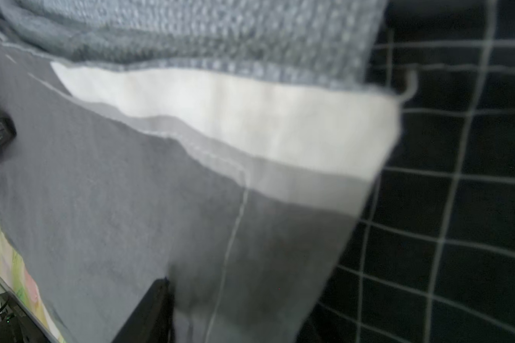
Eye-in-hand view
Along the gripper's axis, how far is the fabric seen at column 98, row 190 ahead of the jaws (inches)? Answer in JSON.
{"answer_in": 1.3}
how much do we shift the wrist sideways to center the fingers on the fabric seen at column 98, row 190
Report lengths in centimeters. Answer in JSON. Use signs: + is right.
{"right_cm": -5.8}
